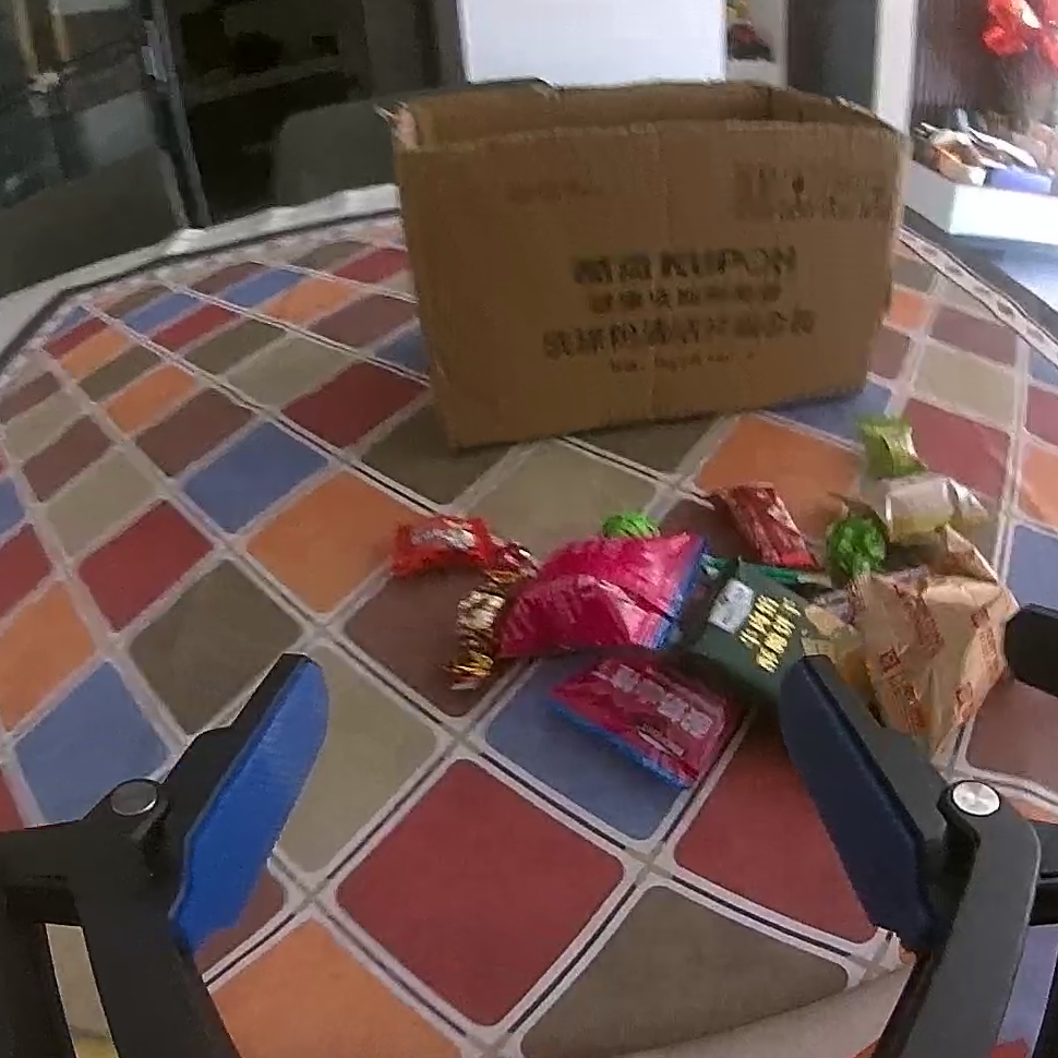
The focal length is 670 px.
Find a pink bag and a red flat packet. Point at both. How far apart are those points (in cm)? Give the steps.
Pink bag: pixel (599, 593), depth ≈ 20.8 cm
Red flat packet: pixel (642, 711), depth ≈ 20.6 cm
Difference across the image ≈ 4.1 cm
Depth difference = 20.8 - 20.6 = 0.2 cm
Total distance = sqrt(difference across the image^2 + depth difference^2) = sqrt(4.1^2 + 0.2^2) = 4.1 cm
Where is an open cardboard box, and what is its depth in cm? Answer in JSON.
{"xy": [649, 253], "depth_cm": 27.1}
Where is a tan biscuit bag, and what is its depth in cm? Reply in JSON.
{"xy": [933, 647], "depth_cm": 18.0}
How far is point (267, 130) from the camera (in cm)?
284.5
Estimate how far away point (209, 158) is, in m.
2.859
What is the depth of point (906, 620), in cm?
18.5
